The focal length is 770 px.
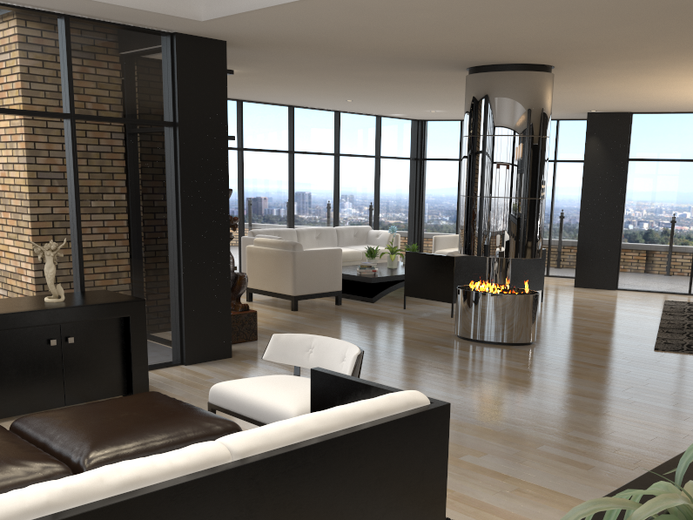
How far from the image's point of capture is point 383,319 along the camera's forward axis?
917 cm

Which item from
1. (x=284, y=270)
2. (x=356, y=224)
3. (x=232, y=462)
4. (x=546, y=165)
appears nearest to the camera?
(x=232, y=462)

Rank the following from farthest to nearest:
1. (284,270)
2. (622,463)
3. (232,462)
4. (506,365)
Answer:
(284,270) > (506,365) > (622,463) > (232,462)

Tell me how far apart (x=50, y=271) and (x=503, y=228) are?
4237mm

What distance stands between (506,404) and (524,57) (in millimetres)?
3284

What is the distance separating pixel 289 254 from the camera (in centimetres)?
959

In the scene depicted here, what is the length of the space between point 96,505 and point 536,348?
20.2 ft

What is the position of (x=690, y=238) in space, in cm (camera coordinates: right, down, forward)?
(528, -34, 1165)

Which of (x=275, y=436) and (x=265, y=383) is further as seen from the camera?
(x=265, y=383)

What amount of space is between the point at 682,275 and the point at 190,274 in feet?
27.2

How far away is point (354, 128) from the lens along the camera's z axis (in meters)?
13.5

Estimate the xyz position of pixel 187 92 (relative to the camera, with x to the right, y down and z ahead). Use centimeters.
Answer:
(-129, -135, 655)

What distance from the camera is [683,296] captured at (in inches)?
454

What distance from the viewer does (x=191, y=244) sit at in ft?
21.9

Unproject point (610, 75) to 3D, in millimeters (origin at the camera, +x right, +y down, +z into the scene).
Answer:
(2722, -1891, 8038)

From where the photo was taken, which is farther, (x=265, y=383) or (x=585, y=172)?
(x=585, y=172)

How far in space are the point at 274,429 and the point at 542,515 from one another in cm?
182

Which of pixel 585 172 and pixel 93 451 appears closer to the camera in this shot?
pixel 93 451

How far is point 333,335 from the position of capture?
8.12m

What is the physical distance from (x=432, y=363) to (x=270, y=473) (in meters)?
4.62

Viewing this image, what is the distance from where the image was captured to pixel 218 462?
2.34m

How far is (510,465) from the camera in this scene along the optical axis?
14.3 ft

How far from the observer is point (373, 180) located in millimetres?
13875
